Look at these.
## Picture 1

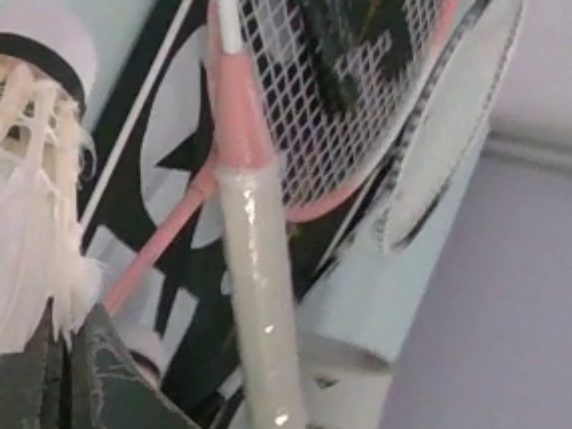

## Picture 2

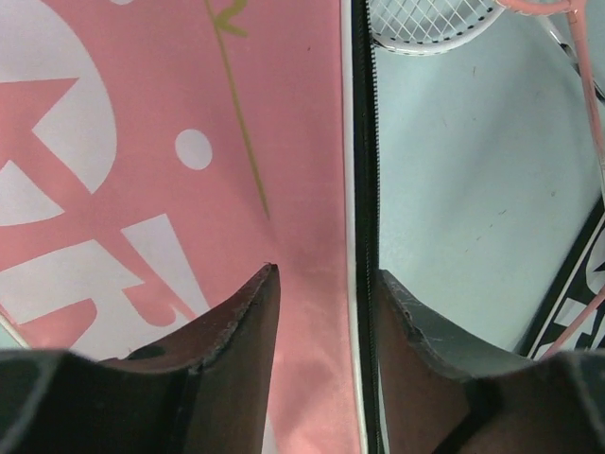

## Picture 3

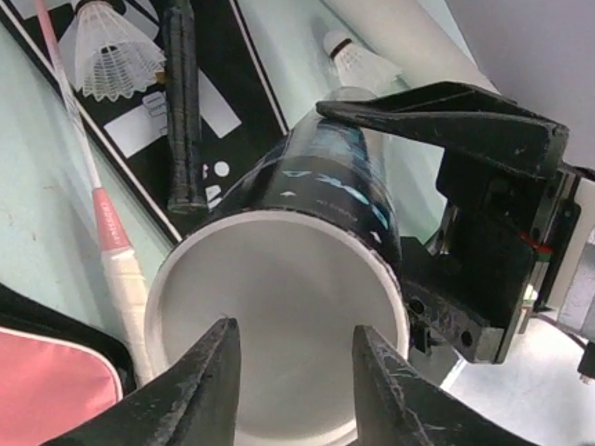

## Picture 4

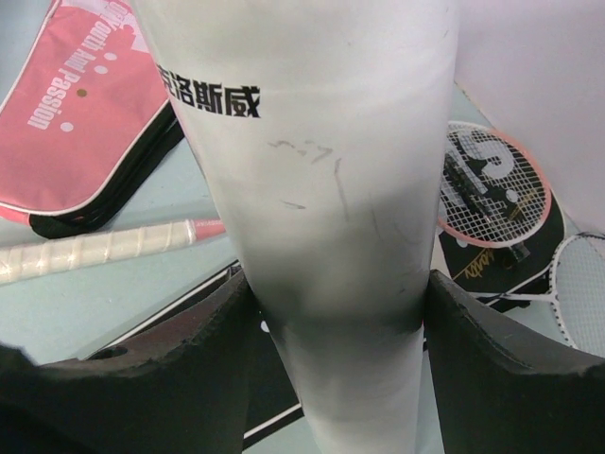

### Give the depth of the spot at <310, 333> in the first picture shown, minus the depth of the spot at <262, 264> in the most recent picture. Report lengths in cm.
44.7 cm

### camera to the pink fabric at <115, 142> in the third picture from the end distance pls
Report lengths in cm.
~20.3 cm

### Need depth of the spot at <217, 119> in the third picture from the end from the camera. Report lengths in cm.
~19.8 cm

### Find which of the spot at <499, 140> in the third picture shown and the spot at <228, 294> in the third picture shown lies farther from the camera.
the spot at <499, 140> in the third picture shown

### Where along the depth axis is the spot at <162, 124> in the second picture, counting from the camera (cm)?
~20.1 cm

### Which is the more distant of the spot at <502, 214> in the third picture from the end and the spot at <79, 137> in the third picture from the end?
the spot at <502, 214> in the third picture from the end

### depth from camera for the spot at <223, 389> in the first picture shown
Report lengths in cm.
~42.7 cm

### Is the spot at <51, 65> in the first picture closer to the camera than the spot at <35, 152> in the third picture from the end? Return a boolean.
true

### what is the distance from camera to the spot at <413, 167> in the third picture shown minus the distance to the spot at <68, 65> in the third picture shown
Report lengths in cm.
~22.7 cm

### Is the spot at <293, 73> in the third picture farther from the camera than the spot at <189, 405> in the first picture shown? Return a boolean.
true

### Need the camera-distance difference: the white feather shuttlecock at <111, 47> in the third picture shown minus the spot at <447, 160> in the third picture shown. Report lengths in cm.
~12.6 cm

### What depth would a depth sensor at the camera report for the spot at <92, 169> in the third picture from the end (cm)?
~20.5 cm

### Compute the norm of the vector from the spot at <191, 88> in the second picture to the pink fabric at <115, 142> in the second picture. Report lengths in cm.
~4.6 cm

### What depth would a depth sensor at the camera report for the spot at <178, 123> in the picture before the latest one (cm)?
~45.9 cm

